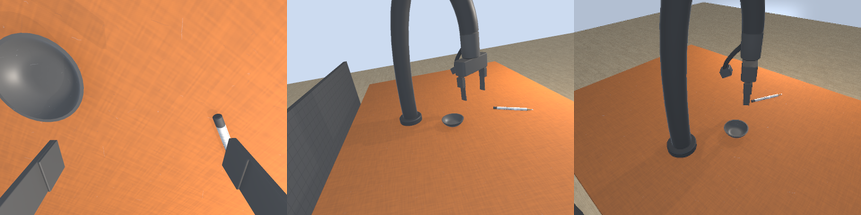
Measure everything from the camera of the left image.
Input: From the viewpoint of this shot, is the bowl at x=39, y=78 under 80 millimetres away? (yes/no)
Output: no
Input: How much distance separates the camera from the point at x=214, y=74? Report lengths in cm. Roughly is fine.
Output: 17 centimetres
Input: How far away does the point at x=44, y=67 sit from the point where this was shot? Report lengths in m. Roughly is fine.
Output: 0.16 metres
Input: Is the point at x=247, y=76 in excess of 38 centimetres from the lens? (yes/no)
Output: no
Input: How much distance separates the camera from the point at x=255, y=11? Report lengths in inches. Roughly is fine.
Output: 6 inches
